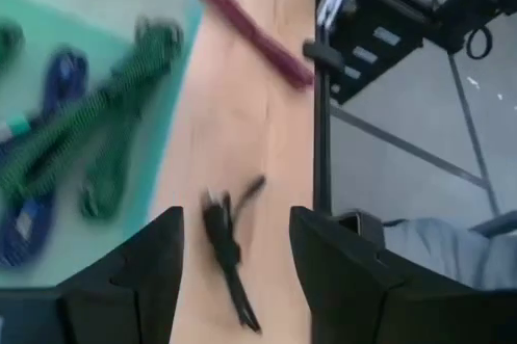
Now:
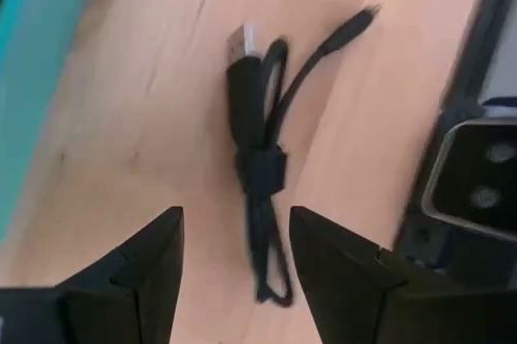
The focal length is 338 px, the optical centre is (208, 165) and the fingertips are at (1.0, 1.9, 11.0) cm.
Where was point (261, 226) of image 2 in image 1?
[233, 283]
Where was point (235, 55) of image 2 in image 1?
[207, 205]
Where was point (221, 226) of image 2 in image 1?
[209, 292]
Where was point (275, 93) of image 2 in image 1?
[228, 216]
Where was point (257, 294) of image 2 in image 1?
[240, 320]
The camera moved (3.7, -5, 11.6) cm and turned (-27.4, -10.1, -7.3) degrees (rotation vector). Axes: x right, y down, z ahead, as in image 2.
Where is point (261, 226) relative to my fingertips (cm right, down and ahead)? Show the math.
Same point in image 1: (233, 283)
Lens distortion: small
Corrected for the turn = (233, 283) rotated by (27.4, 10.1, 7.3) degrees = (288, 123)
Shift in y = 123 - 226 = -103 px
Pixels from centre = 123 - 165 = -42 px
Depth = (focal length * move down - pixels from centre * move ahead) / shift = (338 * (-5) - (-42) * 11.6) / (-103) = (-1690 - (-487.2)) / (-103) = -1202.8 / (-103) = 11.7 cm
Right of the camera = (x - centre x) * depth / focal length = (261 - 208) * 11.7 / 338 = 1.8 cm
Down from the camera = (y - centre y) * depth / focal length = (226 - 165) * 11.7 / 338 = 2.1 cm
From the fingertips = (right, down, depth) - fingertips = (1.8, 2.1, 11.7) - (1.0, 1.9, 11.0) = (0.8, 0.2, 0.7) cm
Between the fingers? maybe
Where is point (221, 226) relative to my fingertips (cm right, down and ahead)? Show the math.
Same point in image 1: (209, 292)
Lens distortion: small
Corrected for the turn = (209, 292) rotated by (27.4, 10.1, 7.3) degrees = (263, 128)
Shift in y = 128 - 226 = -98 px
Pixels from centre = 128 - 165 = -37 px
Depth = (focal length * move down - pixels from centre * move ahead) / shift = (338 * (-5) - (-37) * 11.6) / (-98) = (-1690 - (-429.2)) / (-98) = -1260.8 / (-98) = 12.9 cm
Right of the camera = (x - centre x) * depth / focal length = (221 - 208) * 12.9 / 338 = 0.5 cm
Down from the camera = (y - centre y) * depth / focal length = (226 - 165) * 12.9 / 338 = 2.3 cm
From the fingertips = (right, down, depth) - fingertips = (0.5, 2.3, 12.9) - (1.0, 1.9, 11.0) = (-0.5, 0.4, 1.9) cm
Between the fingers? no
